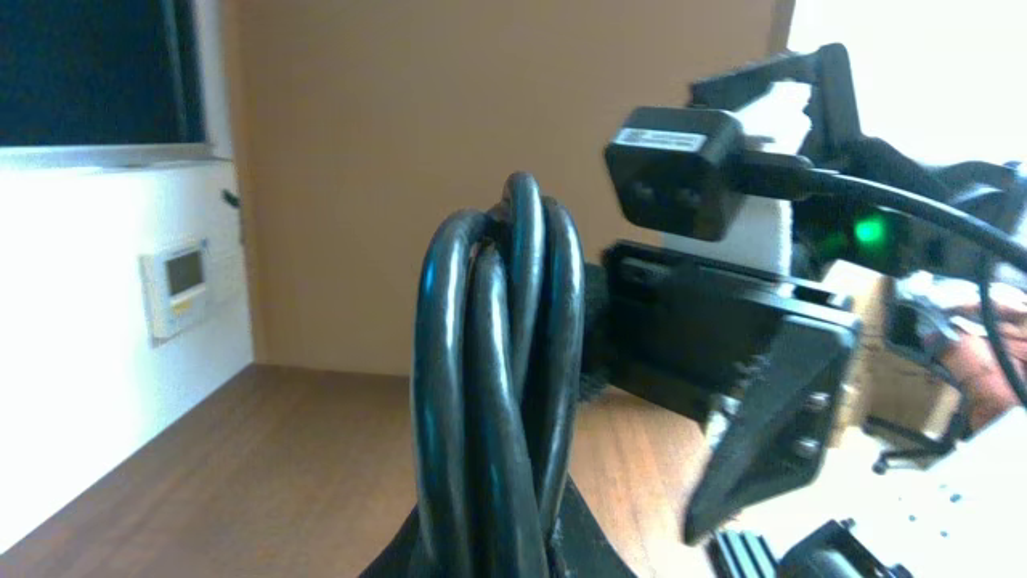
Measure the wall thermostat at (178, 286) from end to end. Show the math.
Real size: about 12.0 cm
Edges: (173, 247), (184, 328)
Size in pixels = sqrt((184 - 173)^2 + (328 - 247)^2) = 82 px
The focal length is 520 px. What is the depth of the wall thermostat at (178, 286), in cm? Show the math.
Depth = focal length * real size / size in pixels = 520 * 12.0 / 82 = 76.1 cm
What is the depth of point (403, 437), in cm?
77.3
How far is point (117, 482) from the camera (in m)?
0.639
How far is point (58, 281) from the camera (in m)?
0.571
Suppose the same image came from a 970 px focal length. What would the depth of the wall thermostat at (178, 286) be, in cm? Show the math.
Depth = focal length * real size / size in pixels = 970 * 12.0 / 82 = 142.0 cm
